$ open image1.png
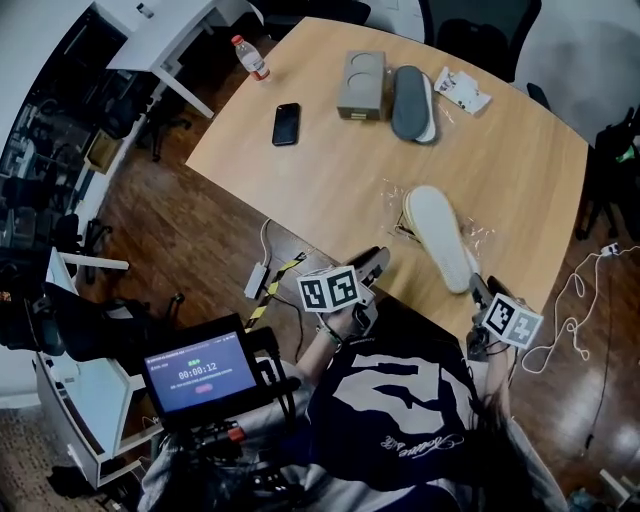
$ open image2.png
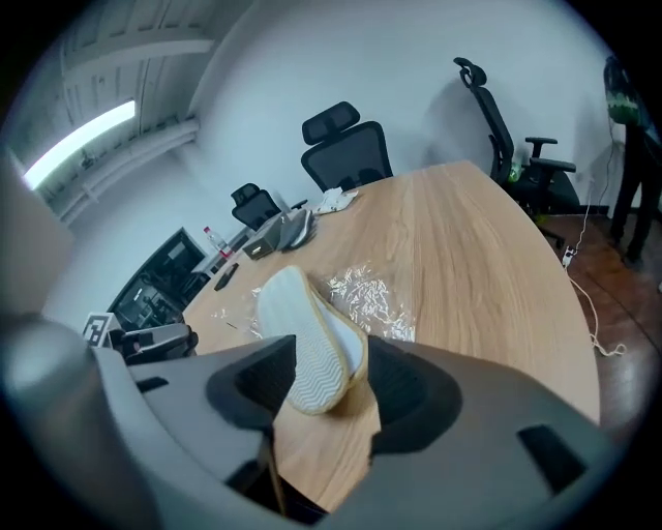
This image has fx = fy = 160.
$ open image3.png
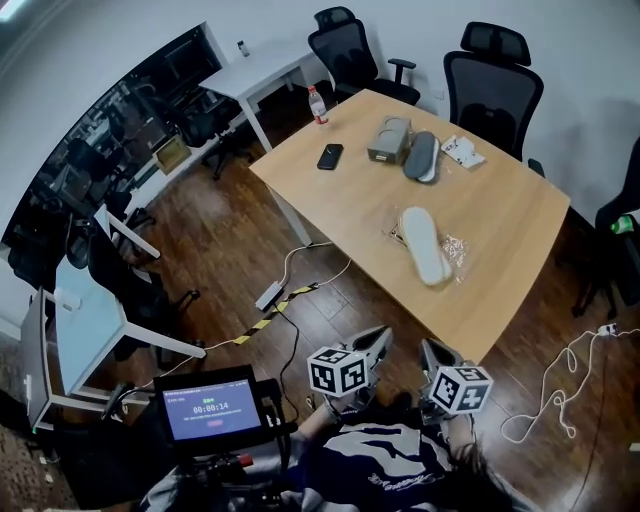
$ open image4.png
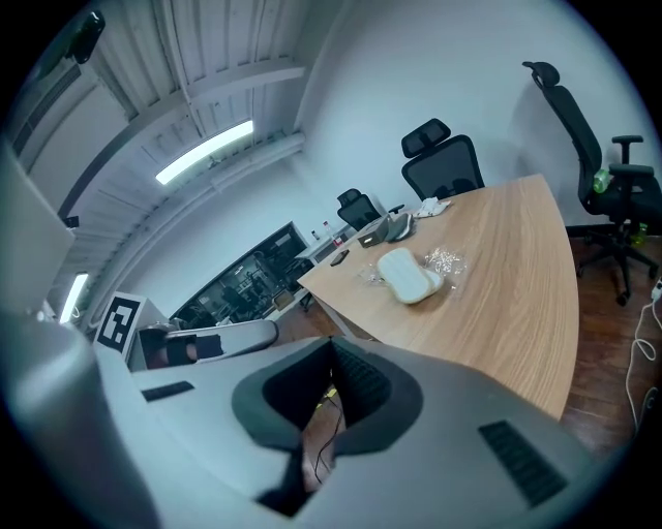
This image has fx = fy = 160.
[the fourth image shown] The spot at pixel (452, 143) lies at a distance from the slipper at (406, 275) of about 1.074 m.
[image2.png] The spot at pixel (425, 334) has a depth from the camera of 0.140 m.
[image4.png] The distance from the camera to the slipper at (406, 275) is 0.341 m.
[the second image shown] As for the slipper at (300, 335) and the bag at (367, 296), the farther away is the bag.
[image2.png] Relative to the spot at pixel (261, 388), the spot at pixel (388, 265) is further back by 0.179 m.
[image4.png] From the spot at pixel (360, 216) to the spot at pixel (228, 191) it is 2.466 m.
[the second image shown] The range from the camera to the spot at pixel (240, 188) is 1.499 m.
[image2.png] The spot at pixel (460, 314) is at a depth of 0.133 m.
